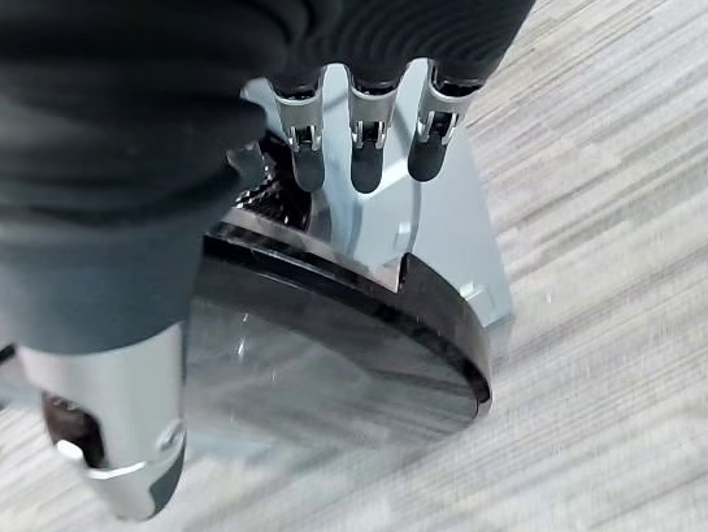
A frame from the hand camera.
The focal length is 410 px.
the surface at x=580, y=350 observed depth: 62.9 centimetres.
range delta the surface at x=534, y=437 minus the surface at x=107, y=371: 53.8 centimetres.
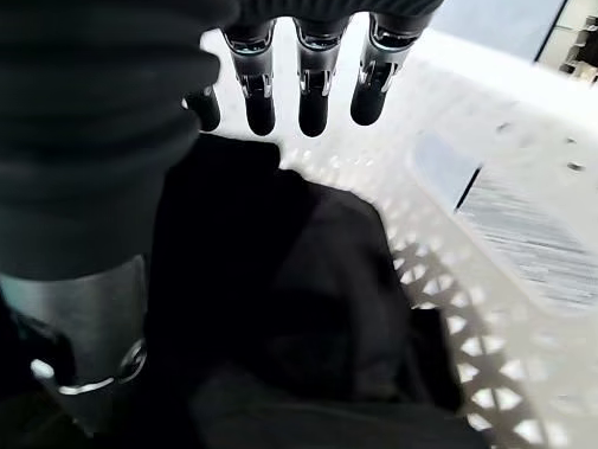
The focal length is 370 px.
the surface at x=100, y=254 observed depth: 5.9 centimetres.
range delta the surface at x=545, y=19 minus the surface at x=197, y=45: 33.8 centimetres.
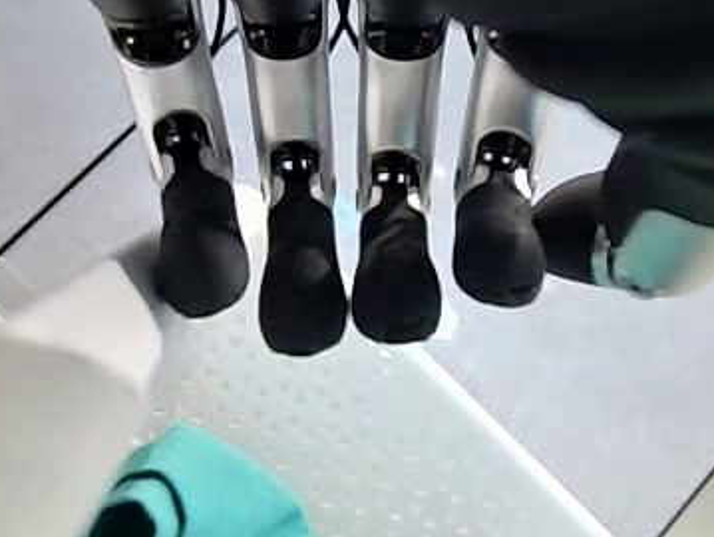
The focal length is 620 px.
the surface at x=667, y=430 observed depth: 65.8 centimetres.
range delta the surface at x=72, y=40 minus the surface at x=579, y=68: 43.9 centimetres.
